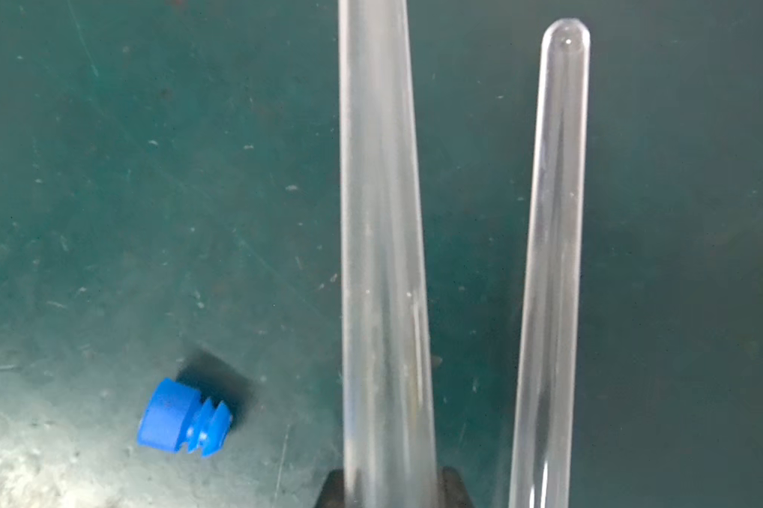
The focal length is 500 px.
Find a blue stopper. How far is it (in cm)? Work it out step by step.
Position in the image: (185, 424)
Opposite edges: (147, 408), (224, 439)
Apparent span = sqrt((224 - 147)^2 + (439 - 408)^2) = 83 px
True span: about 2.1 cm
Depth = focal length * true span / apparent span = 500 * 2.1 / 83 = 12.7 cm
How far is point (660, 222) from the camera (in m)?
0.154
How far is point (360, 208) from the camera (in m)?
0.153
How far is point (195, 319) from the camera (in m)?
0.148
